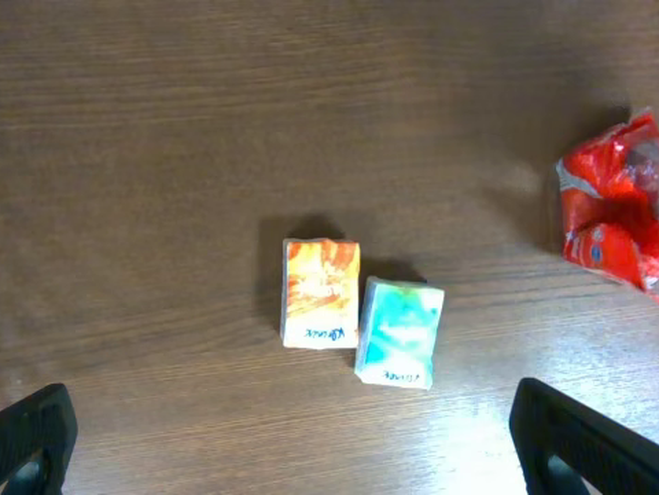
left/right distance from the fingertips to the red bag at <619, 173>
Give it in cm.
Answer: Right 22.7cm
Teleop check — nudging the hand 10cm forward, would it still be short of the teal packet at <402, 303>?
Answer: Yes
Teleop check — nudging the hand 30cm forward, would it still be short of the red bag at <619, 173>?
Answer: No
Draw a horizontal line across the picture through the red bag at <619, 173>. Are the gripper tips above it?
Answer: No
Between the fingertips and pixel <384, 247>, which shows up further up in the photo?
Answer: Pixel <384, 247>
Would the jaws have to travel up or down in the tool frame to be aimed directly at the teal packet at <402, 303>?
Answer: Down
